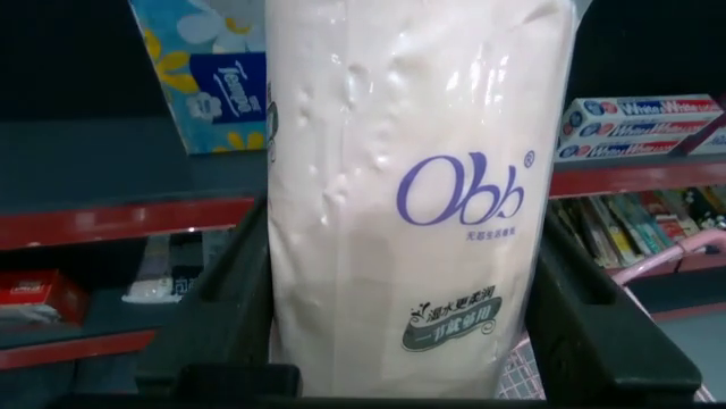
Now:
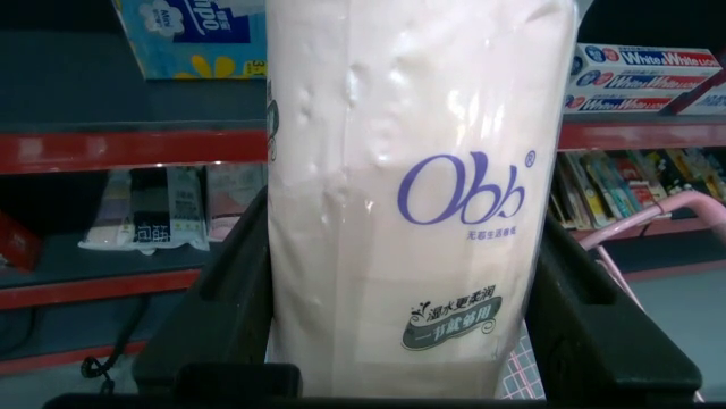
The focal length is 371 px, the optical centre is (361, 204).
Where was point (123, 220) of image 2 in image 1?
[161, 275]
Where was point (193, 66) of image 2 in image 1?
[228, 141]
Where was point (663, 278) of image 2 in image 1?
[710, 316]
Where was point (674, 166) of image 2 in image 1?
[703, 198]
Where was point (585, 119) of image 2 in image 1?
[595, 165]
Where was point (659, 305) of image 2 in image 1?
[710, 345]
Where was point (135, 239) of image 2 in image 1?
[173, 292]
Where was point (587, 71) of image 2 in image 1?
[587, 123]
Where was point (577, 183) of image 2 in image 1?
[600, 220]
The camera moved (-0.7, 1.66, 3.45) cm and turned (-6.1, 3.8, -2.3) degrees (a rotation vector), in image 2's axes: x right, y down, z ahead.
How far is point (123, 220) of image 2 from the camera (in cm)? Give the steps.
Same point in image 1: (161, 275)
Lens distortion: small
With the camera's turn undone = (161, 275) rotated by (6.1, -3.8, 2.3) degrees = (129, 228)
Disparity in y = 228 - 220 = 8 px, too small to triangulate
Depth by eye ≈ 69.3 cm
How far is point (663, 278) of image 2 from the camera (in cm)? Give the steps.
Same point in image 1: (710, 316)
Lens distortion: small
With the camera's turn undone = (710, 316) rotated by (6.1, -3.8, 2.3) degrees = (655, 281)
Disparity in x = 655 - 663 = -8 px, too small to triangulate
Depth by eye ≈ 139.7 cm
